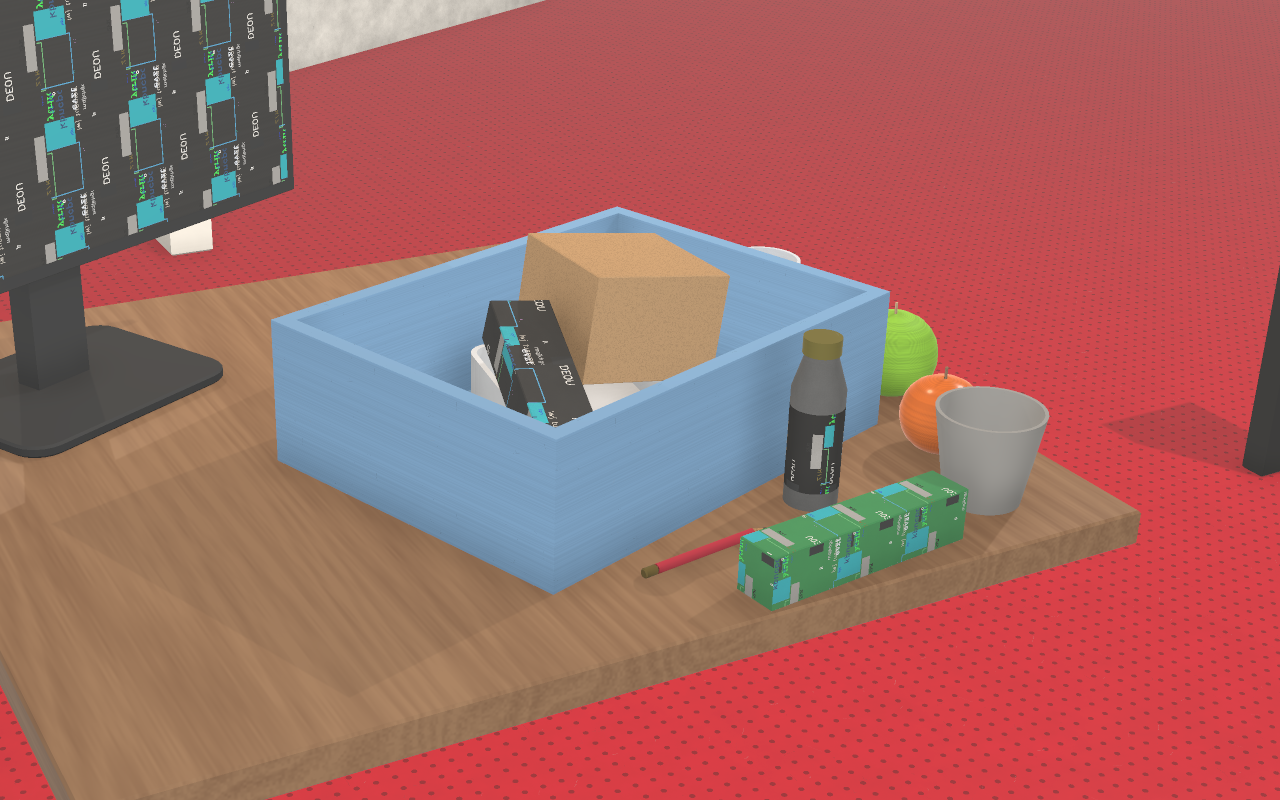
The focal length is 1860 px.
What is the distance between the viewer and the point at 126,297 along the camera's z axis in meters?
3.466

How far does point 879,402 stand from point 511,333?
33.5 centimetres

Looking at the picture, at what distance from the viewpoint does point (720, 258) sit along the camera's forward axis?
1.625 m

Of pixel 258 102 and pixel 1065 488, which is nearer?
pixel 1065 488

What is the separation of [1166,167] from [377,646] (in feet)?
11.871

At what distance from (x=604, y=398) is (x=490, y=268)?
14.7 cm

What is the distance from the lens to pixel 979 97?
16.428ft

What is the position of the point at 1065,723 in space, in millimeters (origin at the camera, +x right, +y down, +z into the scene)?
(523, 398, 2290)

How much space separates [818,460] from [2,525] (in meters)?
0.605

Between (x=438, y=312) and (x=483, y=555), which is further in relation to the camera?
(x=438, y=312)

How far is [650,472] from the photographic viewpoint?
1.347 meters

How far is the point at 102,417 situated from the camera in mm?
1514

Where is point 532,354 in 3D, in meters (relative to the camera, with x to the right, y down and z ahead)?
(-0.082, -0.035, 1.421)

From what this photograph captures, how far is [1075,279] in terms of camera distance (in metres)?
3.738

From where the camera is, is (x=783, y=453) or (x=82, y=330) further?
(x=82, y=330)

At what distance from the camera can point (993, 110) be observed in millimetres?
4891

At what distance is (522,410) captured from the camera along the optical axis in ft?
4.555
